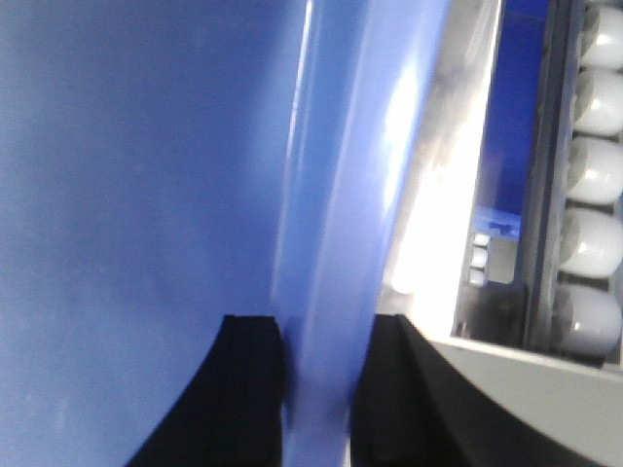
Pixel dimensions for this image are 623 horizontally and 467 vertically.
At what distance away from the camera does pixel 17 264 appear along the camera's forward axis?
0.17m

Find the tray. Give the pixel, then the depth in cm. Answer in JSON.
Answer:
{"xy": [545, 175], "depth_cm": 24.4}

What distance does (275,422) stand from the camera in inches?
2.97

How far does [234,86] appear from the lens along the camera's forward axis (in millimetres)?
178

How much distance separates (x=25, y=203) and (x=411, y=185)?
0.508 ft

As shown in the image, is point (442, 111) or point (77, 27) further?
point (442, 111)

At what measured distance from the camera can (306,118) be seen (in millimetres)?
163

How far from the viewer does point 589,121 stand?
0.792 feet

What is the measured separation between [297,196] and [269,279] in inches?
1.32

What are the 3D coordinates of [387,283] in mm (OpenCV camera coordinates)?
(35, 30, 216)

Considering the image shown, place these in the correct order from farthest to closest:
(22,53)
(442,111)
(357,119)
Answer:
(442,111), (22,53), (357,119)

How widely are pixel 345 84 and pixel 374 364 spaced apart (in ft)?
0.17

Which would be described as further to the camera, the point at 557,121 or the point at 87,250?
the point at 557,121

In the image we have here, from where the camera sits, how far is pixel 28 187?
0.17m

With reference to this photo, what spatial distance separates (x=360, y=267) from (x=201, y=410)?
0.118 feet

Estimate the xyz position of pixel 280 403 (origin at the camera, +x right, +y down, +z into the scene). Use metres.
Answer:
(-0.005, 0.034, 0.087)

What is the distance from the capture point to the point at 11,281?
17.0cm

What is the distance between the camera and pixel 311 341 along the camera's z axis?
0.301 feet
